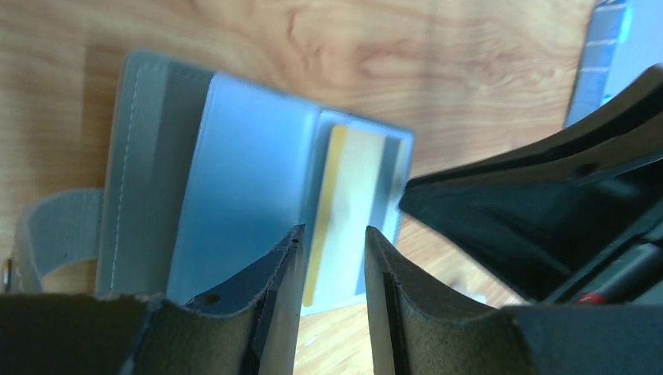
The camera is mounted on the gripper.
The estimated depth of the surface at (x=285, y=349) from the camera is 0.09 metres.
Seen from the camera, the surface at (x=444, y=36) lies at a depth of 0.21 metres.
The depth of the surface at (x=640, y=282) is 0.13 metres.
